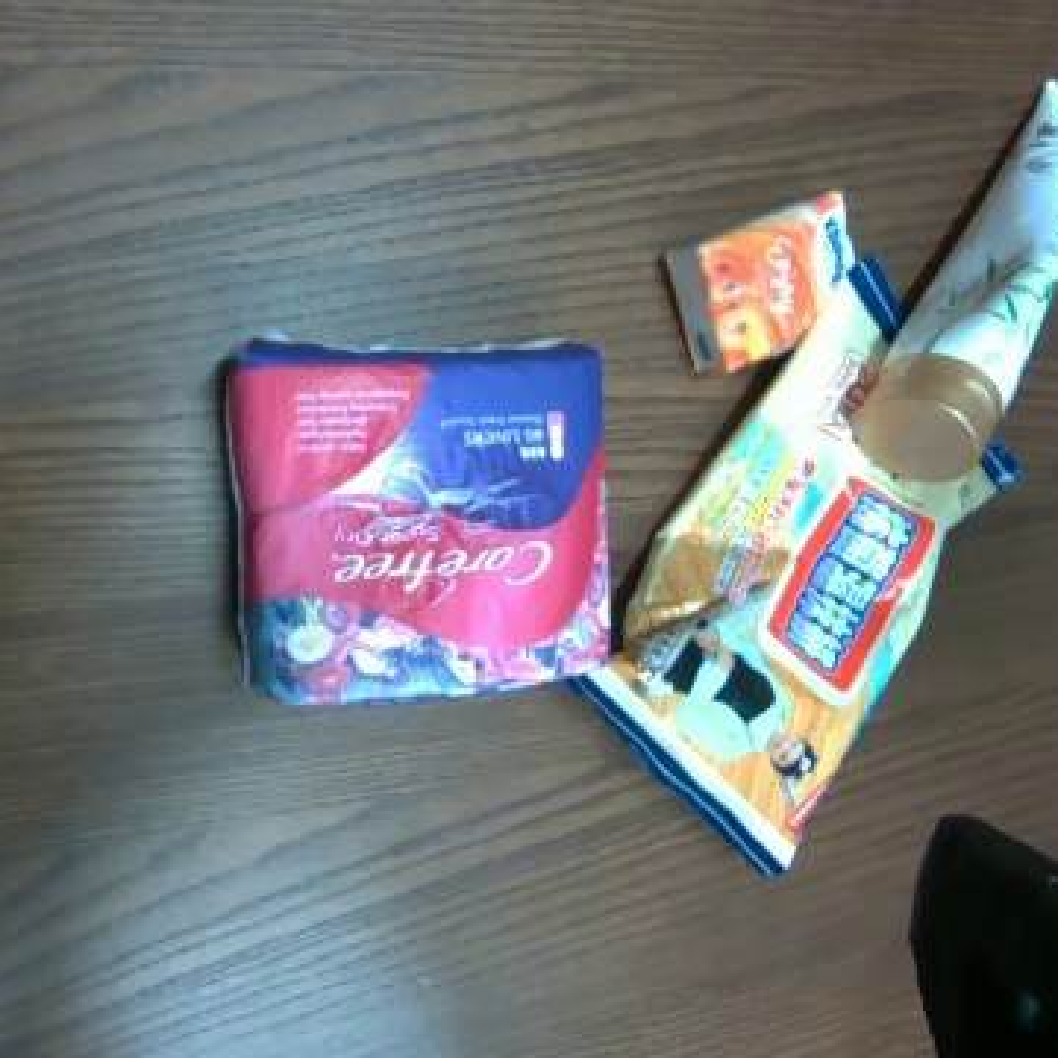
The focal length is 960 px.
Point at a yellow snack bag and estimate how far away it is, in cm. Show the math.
Location: (783, 592)
Edge pixels: (691, 490), (916, 624)
Apparent size = sqrt((916 - 691)**2 + (624 - 490)**2) = 262 px
Actual size ~ 10.9 cm
Distance = focal length * actual size / apparent size = 960 * 10.9 / 262 = 39.9 cm
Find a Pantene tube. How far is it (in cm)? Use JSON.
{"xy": [1056, 210], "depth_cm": 40.6}
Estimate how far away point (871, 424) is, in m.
0.387
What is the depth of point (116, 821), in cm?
36.0
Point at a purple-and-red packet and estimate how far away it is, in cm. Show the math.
Location: (415, 456)
Edge pixels: (242, 524), (604, 510)
Apparent size = sqrt((604 - 242)**2 + (524 - 510)**2) = 362 px
Actual size ~ 12.8 cm
Distance = focal length * actual size / apparent size = 960 * 12.8 / 362 = 33.9 cm
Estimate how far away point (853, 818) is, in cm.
44.6
